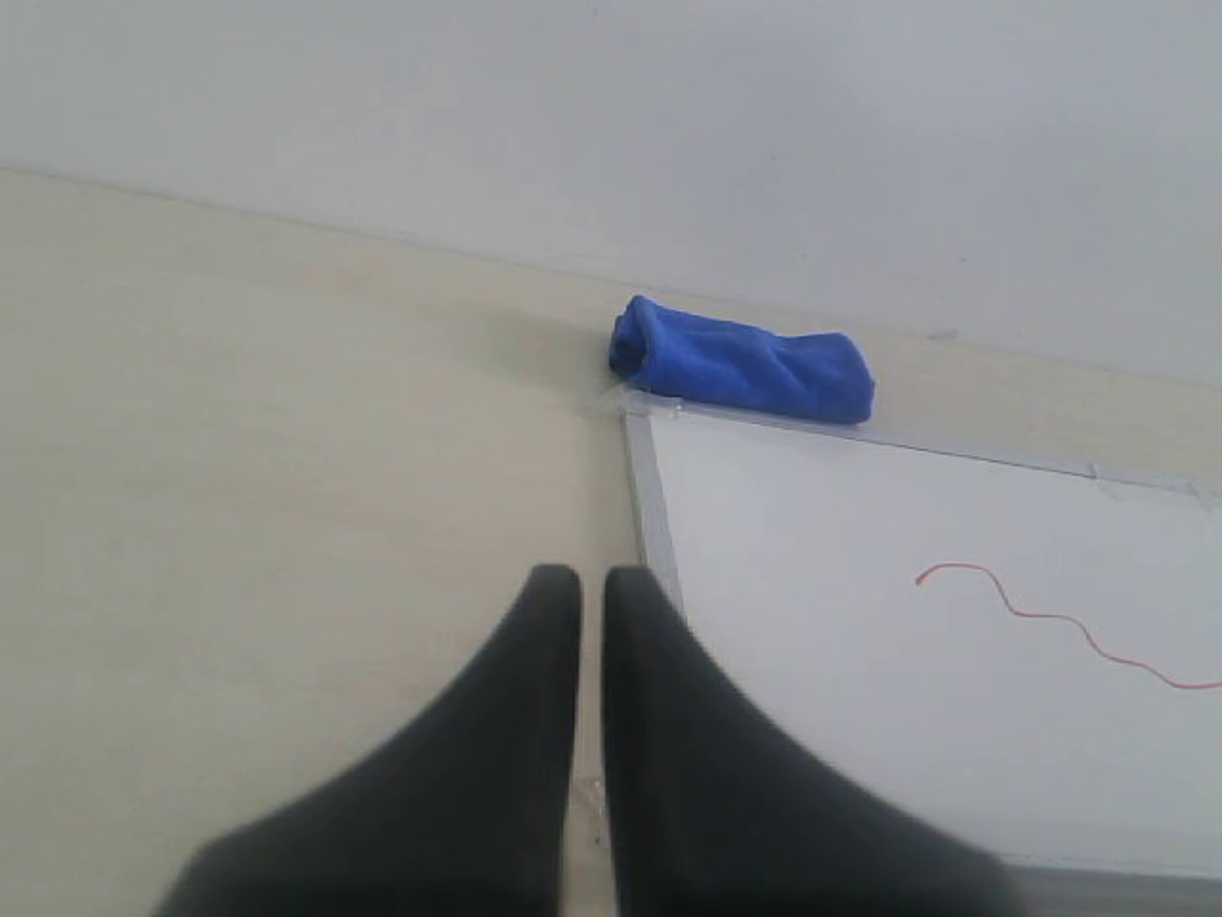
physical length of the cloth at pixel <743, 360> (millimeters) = 157
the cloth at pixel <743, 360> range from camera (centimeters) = 56.3
